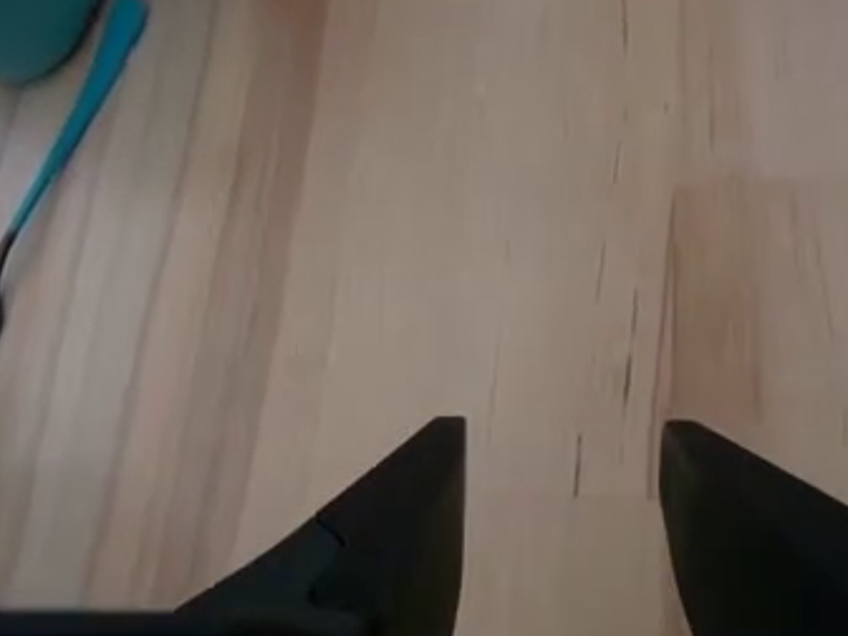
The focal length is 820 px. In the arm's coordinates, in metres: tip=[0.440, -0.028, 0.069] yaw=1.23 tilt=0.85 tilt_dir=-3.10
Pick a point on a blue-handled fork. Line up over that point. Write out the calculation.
Blue-handled fork: at (21, 215)
Spot straight below the gripper: (689, 545)
Error right in the picture ~ -0.219 m
Error up in the picture ~ 0.123 m
Picture right, in the arm's axes = (cos(yaw), sin(yaw)) = (cos(1.23), sin(1.23)) = (0.334, 0.942)
Picture up, in the arm's axes = (-sin(yaw), cos(yaw)) = (-0.942, 0.334)
Move = error right * picture right + error up * picture up = -0.219 * (0.334, 0.942) + 0.123 * (-0.942, 0.334) = (-0.189, -0.165) m
Target = tip + move = (0.440, -0.028) + (-0.189, -0.165) = (0.251, -0.193) m
Distance to move = sqrt((-0.189)**2 + (-0.165)**2) = 0.251 m
Already lined up (within 0.02 m)? 0.251 >= 0.02, so no
